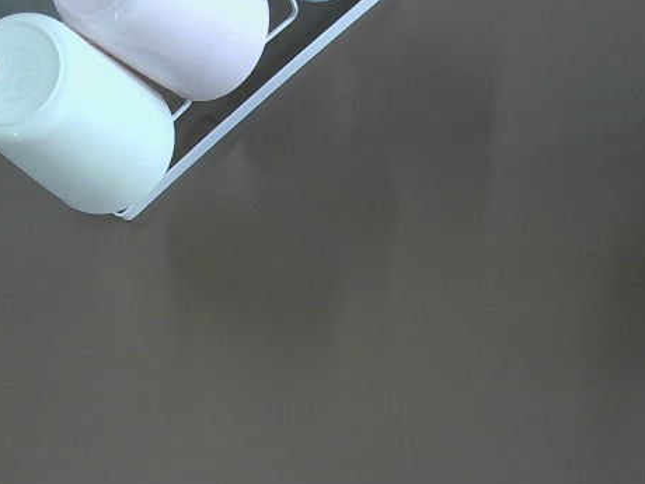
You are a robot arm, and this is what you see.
What's the z-distance of the spot at pixel (258, 39) from the camera?
Answer: 33.1 centimeters.
What's the z-distance of the spot at pixel (117, 159) from the camera?
Answer: 30.2 centimeters.
What's the z-distance of the spot at pixel (129, 220) from the camera?
Answer: 42.3 centimeters.
What's the z-distance of the spot at pixel (311, 98) from the camera?
Answer: 42.2 centimeters.
